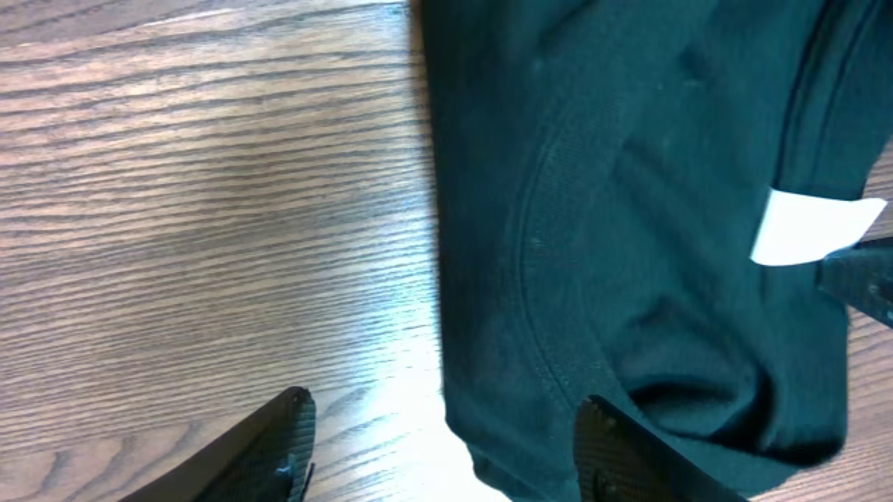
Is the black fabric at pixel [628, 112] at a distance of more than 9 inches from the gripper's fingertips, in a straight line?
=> No.
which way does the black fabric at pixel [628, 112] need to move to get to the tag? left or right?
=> Right.
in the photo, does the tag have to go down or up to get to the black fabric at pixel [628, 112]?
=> Up.
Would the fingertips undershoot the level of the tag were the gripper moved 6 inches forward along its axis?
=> No.
